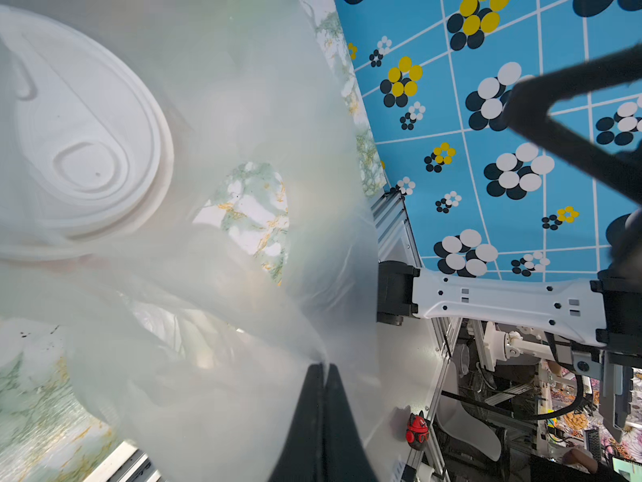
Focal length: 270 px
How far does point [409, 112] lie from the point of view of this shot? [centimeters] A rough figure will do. Estimated at 61 centimeters.
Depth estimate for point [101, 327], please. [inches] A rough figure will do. The camera is 10 inches from point [101, 327].
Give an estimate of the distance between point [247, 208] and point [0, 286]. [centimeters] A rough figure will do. That's roughly 23 centimeters.
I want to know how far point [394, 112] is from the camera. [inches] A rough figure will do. Close to 24 inches.
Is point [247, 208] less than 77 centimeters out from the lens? yes
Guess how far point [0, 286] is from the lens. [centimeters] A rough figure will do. The depth is 20 centimeters.
